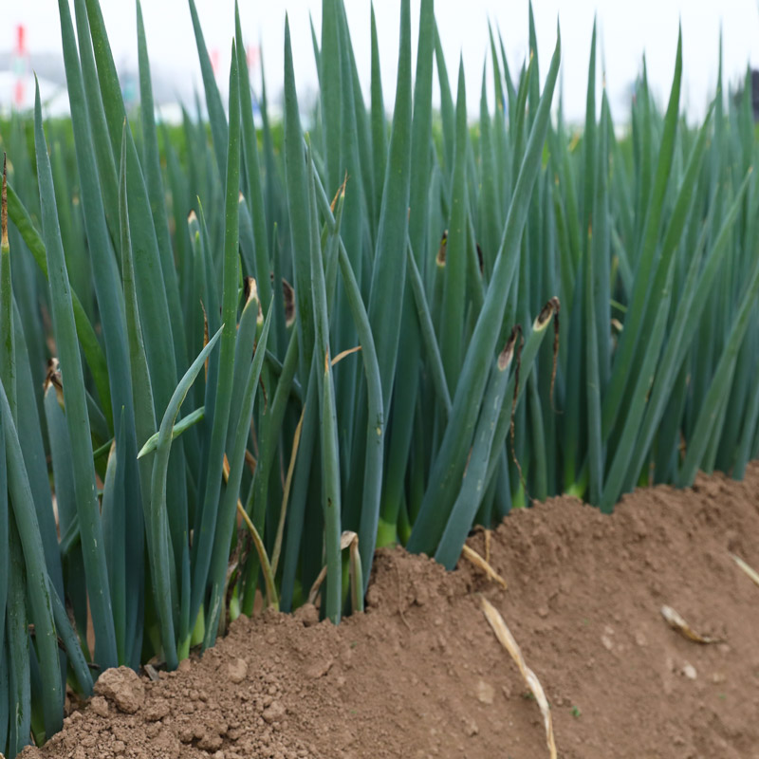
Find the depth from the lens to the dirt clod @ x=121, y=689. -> 0.974 m.
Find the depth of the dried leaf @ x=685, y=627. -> 1.241 m.
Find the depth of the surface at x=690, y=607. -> 1.274 m.
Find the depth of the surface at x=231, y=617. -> 1.098 m.
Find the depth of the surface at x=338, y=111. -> 1.083 m.
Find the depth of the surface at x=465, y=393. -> 1.105 m.
